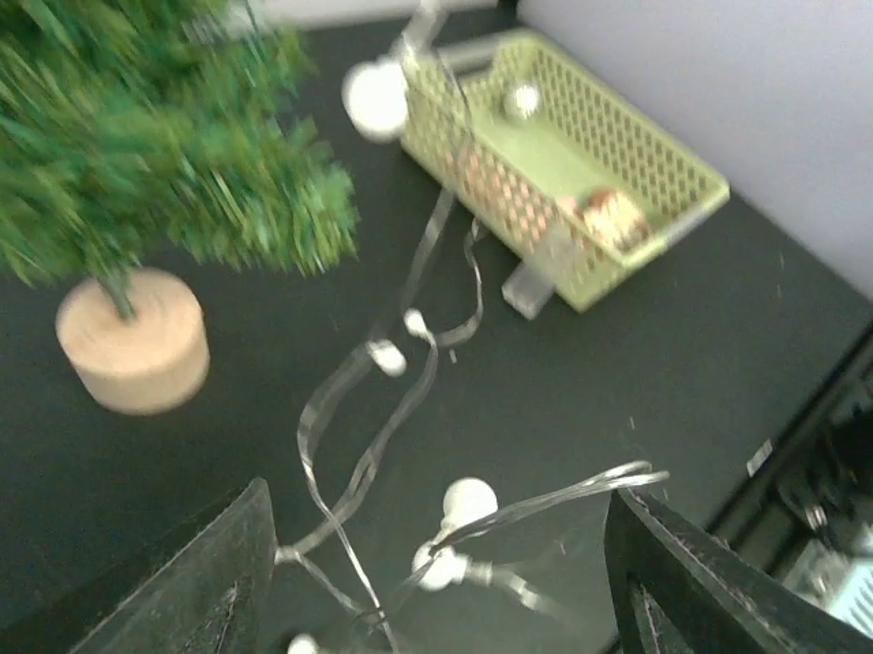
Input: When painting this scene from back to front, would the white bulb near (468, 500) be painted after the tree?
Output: No
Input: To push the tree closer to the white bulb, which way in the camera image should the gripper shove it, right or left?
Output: Right
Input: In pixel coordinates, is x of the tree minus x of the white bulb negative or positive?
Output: Negative
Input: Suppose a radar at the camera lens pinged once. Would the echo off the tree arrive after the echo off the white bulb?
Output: No
